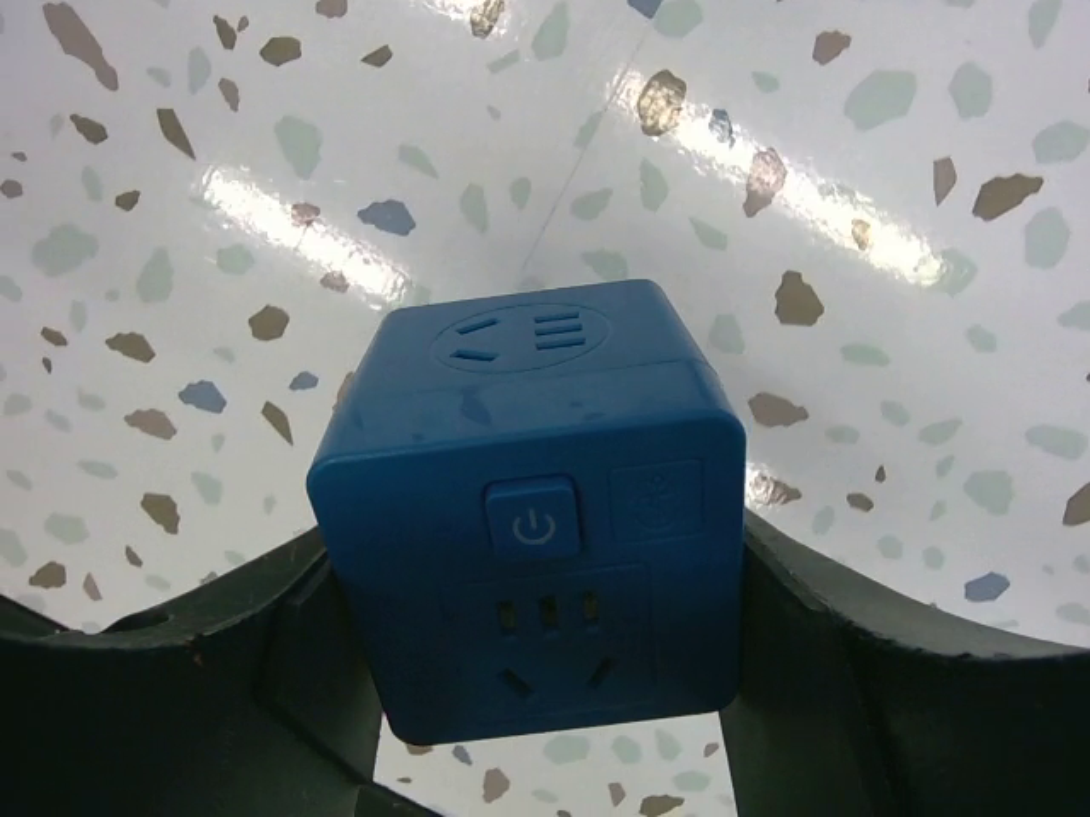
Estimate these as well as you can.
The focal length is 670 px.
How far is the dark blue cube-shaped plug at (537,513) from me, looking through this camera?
around 0.088 metres
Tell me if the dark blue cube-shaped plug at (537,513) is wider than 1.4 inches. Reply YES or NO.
YES
